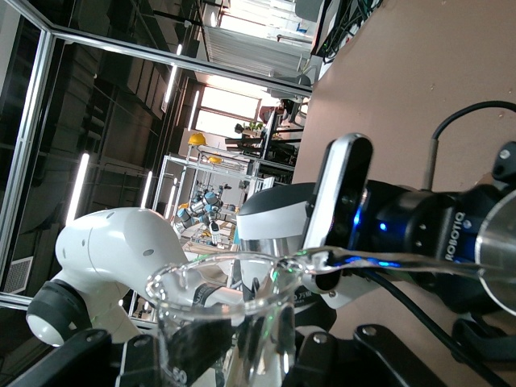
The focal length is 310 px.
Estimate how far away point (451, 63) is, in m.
0.41
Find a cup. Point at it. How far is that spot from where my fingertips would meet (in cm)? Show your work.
Where the fingertips would meet: pixel (239, 308), depth ~ 16.4 cm
Cup: pixel (226, 334), depth ~ 10.1 cm
Ahead = object depth - fingertip depth = 10.1 - 16.4 = -6.3 cm
Right of the fingertips ~ 0.0 cm
Down from the fingertips ~ -1.5 cm
Straight-line distance = sqrt(ahead**2 + right**2 + down**2) = sqrt((-6.3)**2 + 0.0**2 + (-1.5)**2) = 6.5 cm
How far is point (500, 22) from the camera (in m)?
0.34
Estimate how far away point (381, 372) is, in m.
0.09
